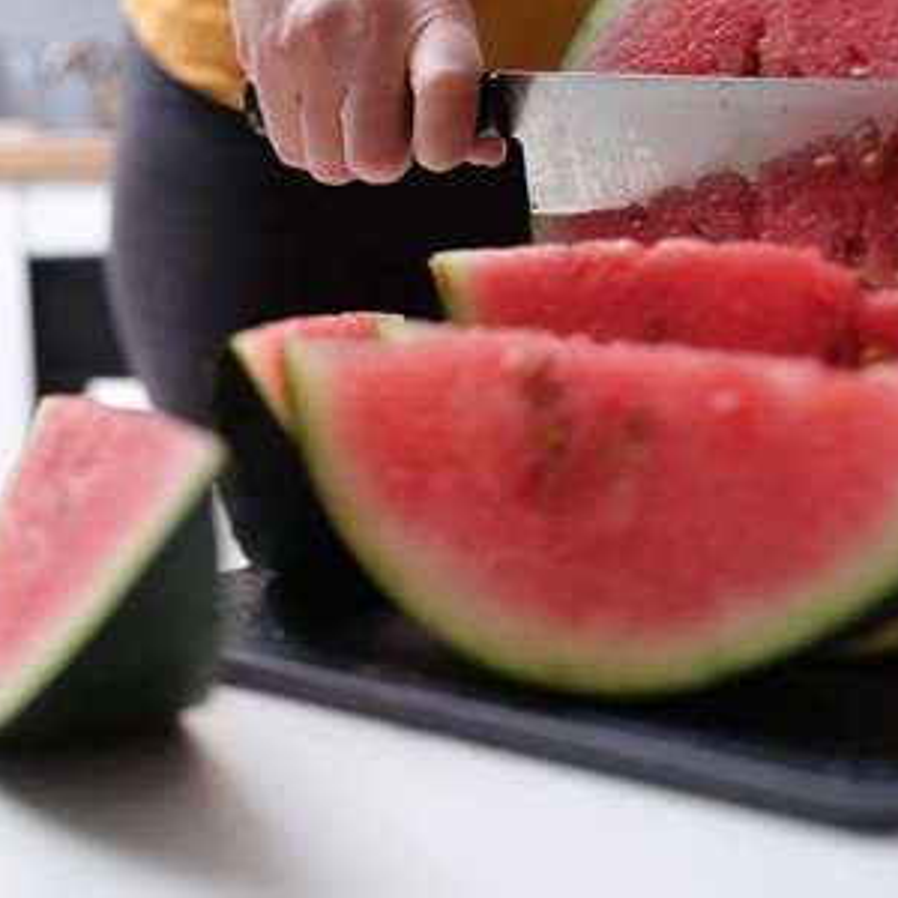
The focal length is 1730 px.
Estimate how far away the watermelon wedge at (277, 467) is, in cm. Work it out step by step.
Opposite edges: (340, 312), (305, 586)
Physical size ~ 10.9 cm
Size in the image = sqrt((340 - 305)**2 + (586 - 312)**2) = 276 px
Depth = focal length * physical size / size in the image = 1730 * 10.9 / 276 = 68.3 cm
